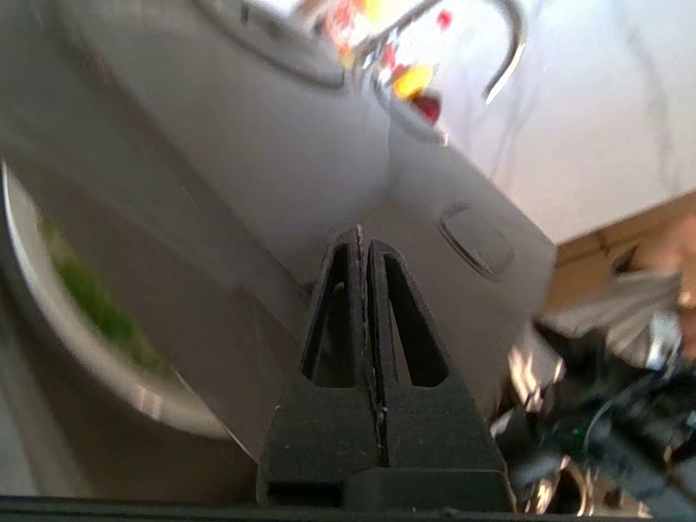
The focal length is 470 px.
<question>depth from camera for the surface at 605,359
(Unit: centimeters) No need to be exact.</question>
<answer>The camera is 52 centimeters from the surface at 605,359.</answer>
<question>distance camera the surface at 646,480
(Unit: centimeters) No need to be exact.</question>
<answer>Its depth is about 54 centimeters.</answer>
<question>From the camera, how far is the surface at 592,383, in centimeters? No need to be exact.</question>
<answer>It's roughly 52 centimeters from the lens.</answer>
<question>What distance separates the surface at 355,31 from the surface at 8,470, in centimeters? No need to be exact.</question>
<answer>~65 centimeters</answer>
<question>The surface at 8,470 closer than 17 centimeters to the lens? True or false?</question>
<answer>false</answer>
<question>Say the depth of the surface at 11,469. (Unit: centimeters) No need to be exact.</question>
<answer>Roughly 28 centimeters.</answer>
